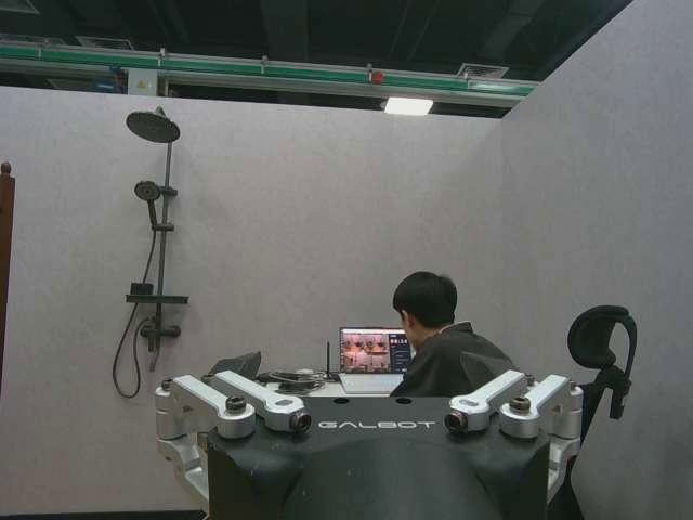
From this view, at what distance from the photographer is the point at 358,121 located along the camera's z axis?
236.0cm

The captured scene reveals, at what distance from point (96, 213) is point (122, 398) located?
952 mm

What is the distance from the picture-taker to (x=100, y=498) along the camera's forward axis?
2077mm

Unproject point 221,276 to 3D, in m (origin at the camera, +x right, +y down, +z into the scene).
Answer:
(-0.630, 0.076, 2.223)

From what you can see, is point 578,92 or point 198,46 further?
point 198,46

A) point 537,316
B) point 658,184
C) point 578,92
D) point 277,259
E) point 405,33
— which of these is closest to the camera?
point 658,184

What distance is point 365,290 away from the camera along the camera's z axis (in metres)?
2.289

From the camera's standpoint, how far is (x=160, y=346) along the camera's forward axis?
2161 mm

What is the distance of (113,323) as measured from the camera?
2.150 metres

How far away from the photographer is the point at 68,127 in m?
2.208

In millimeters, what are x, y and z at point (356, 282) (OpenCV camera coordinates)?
(80, 107, 2288)

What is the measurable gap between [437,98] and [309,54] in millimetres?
1735

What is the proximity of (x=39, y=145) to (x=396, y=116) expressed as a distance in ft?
6.206

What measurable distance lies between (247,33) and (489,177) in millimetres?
3585

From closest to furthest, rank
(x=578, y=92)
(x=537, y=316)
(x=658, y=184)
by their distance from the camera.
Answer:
(x=658, y=184) → (x=578, y=92) → (x=537, y=316)

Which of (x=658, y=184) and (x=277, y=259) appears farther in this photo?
(x=277, y=259)

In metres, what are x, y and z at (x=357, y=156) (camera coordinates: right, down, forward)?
(0.088, -0.583, 2.345)

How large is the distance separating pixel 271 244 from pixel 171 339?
27.80 inches

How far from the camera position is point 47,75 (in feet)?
12.543

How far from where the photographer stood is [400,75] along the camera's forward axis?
403.0 centimetres

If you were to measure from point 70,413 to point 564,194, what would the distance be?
2.550 m

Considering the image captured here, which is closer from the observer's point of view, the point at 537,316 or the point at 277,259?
the point at 537,316

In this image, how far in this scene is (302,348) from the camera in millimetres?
2233
